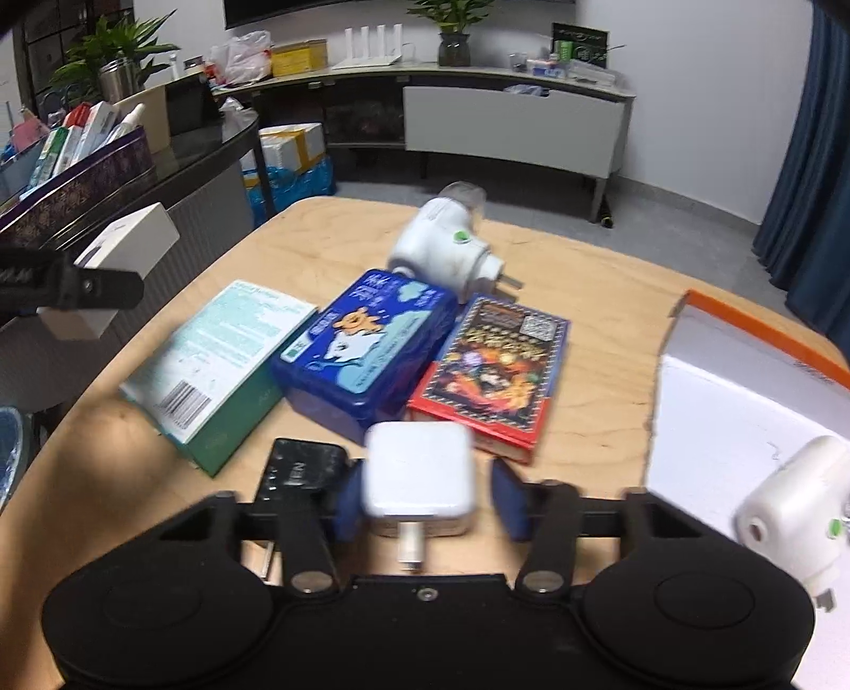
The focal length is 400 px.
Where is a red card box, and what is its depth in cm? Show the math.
Pixel: (494, 372)
Opposite edges: (445, 344), (552, 394)
Apparent size = √((552 - 445)² + (394 - 344)²) = 118 px
Physical size ≈ 5.5 cm
Depth = focal length · physical size / apparent size = 400 · 5.5 / 118 = 18.6 cm
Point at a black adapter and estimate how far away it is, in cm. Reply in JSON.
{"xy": [300, 470], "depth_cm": 14.3}
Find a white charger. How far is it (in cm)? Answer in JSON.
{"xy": [420, 475], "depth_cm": 11.9}
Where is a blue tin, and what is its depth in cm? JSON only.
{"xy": [367, 351], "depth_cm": 16.8}
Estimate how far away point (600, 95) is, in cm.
79.1
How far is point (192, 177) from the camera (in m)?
0.344
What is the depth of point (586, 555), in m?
0.135
